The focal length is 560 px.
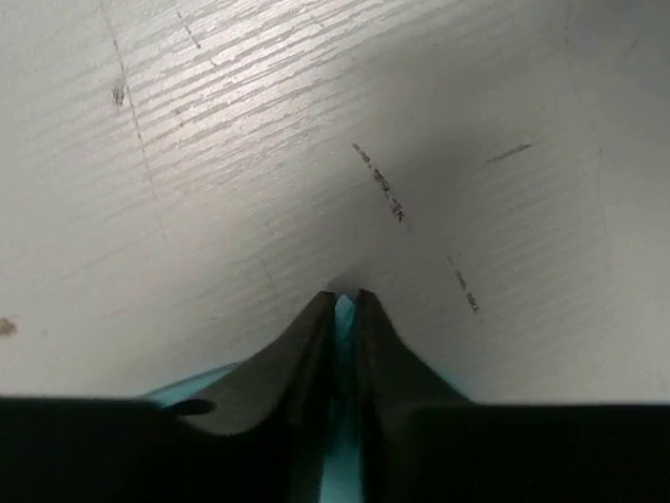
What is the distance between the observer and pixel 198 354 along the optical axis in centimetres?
15.8

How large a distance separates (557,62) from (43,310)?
14.8 centimetres

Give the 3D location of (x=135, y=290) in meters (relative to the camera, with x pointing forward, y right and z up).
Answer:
(0.153, -0.053, -0.010)

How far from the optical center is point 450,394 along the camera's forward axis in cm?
8.3

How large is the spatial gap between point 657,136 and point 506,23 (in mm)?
47

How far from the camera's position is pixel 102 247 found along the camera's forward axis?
0.150 metres

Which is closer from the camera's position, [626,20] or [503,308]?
[626,20]

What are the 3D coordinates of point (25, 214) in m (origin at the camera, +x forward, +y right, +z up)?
(0.149, -0.080, 0.010)

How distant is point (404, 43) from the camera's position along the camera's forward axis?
0.130 metres

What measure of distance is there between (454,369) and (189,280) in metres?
0.076

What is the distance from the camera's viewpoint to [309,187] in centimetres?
14.2

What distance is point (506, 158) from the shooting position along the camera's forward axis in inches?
5.37

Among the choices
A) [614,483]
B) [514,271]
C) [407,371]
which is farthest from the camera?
[514,271]

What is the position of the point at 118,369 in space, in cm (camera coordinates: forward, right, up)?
(16.1, -6.1, -3.3)

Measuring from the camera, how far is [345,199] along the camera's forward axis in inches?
5.60

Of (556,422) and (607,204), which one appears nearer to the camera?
(556,422)

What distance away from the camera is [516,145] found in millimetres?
135

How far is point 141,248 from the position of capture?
0.150m

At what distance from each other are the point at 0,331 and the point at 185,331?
0.051m

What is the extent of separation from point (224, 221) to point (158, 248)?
0.063ft

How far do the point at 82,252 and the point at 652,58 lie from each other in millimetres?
151

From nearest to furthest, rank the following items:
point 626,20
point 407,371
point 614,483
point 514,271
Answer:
point 614,483, point 407,371, point 626,20, point 514,271
